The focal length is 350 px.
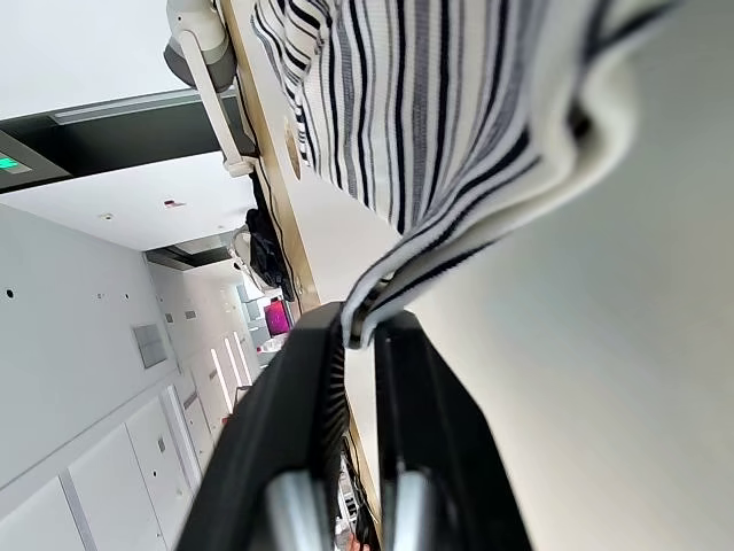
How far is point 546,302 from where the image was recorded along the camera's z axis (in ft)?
0.30

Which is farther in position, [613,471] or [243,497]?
[613,471]

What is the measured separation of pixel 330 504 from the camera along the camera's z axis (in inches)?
2.57

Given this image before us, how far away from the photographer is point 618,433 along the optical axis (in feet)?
0.27

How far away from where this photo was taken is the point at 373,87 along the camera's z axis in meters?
0.11

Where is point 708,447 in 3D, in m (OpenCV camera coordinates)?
(0.065, 0.029, 0.065)

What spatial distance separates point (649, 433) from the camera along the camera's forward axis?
0.07 meters

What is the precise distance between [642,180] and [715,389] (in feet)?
0.13

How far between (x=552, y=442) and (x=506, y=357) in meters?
0.03

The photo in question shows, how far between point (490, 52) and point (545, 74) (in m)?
0.02

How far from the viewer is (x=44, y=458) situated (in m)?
2.03

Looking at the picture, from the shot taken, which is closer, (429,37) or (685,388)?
(685,388)

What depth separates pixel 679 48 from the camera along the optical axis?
0.161ft

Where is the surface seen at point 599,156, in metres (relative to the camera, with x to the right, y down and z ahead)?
(0.042, -0.025, 0.063)

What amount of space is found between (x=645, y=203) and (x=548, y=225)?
0.02 metres

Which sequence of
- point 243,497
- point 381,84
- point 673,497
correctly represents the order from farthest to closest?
1. point 381,84
2. point 673,497
3. point 243,497

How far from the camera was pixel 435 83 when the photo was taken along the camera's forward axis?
0.10 meters

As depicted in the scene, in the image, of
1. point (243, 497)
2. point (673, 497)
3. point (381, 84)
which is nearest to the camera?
point (243, 497)

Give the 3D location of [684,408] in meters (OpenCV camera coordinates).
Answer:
(0.062, 0.022, 0.067)

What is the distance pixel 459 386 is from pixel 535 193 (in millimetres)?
43

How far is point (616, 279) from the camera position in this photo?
7.3 cm

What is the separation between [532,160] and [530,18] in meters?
0.02
